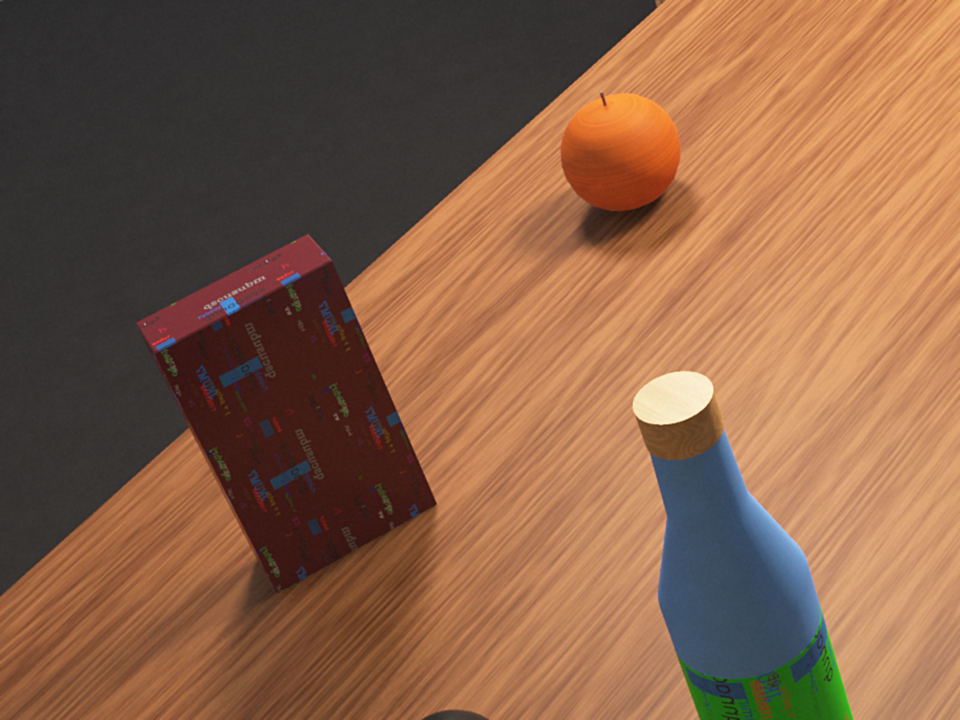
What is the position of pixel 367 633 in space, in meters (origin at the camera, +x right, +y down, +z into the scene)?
(-0.059, 0.144, 0.985)

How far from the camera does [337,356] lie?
0.99 meters

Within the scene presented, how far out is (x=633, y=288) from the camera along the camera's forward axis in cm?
116.9

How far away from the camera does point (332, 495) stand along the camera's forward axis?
102.3 centimetres

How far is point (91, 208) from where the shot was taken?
3.41m

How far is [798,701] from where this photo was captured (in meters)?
0.73

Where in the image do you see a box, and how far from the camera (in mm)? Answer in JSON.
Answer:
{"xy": [290, 410], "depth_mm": 989}

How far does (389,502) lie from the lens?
1040 mm

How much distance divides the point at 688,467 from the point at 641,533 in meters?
0.31

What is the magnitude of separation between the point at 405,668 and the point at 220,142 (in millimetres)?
2613

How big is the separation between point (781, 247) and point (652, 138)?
0.12 m

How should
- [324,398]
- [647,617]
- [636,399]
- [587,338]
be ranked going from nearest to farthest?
[636,399] < [647,617] < [324,398] < [587,338]

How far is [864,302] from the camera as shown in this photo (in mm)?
1081

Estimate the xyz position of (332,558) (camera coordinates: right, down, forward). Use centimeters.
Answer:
(-8.2, 11.1, 104.1)

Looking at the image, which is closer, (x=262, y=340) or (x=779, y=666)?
(x=779, y=666)

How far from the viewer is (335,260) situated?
2.98m

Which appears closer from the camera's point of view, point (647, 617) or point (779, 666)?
point (779, 666)

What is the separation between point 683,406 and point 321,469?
1.247 feet
